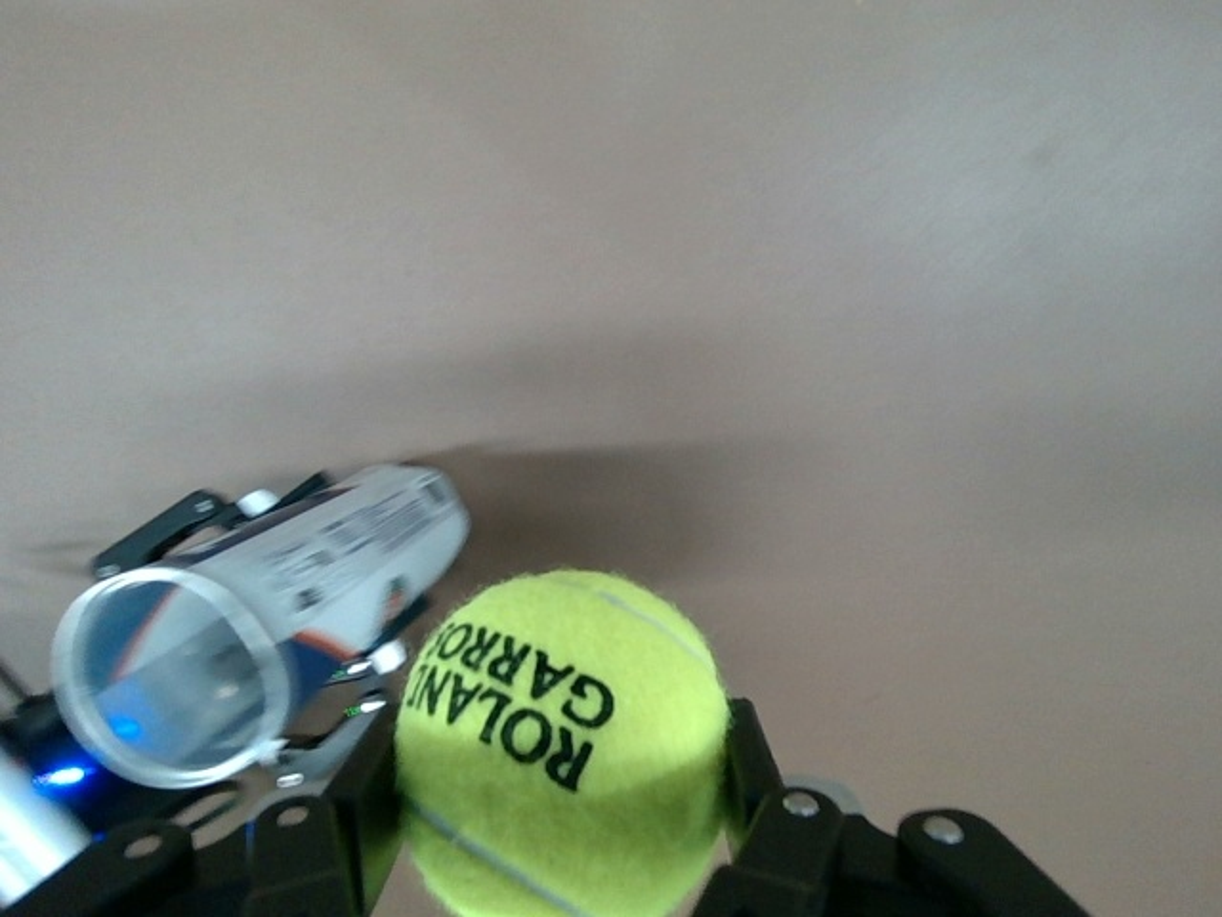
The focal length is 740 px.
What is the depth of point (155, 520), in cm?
35.3
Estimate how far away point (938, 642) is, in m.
0.411
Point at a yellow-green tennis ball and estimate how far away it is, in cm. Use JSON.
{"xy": [562, 734], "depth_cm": 12.2}
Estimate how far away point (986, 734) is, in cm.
41.9
